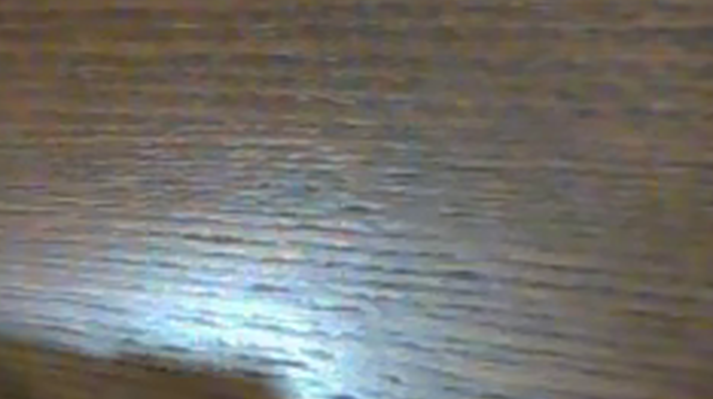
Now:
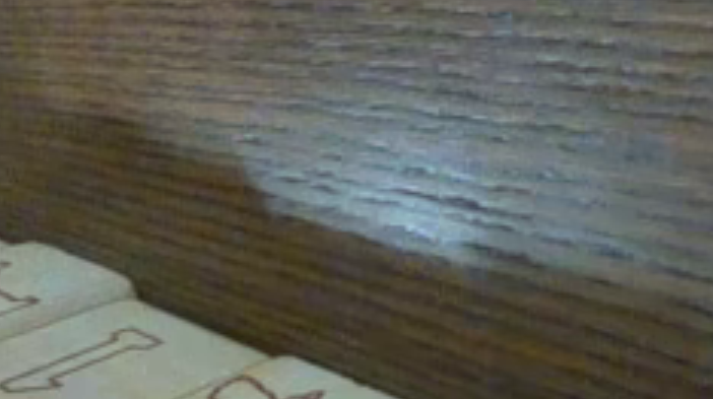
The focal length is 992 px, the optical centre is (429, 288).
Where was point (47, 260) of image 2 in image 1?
out of view
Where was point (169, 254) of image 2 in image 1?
out of view
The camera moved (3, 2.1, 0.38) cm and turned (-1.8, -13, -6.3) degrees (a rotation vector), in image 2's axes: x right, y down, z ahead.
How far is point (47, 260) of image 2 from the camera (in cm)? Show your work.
Same point in image 1: out of view, so can't triangulate
Estimated depth ~ 14.8 cm
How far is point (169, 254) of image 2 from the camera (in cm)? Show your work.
Same point in image 1: out of view, so can't triangulate
Estimated depth ~ 13.1 cm
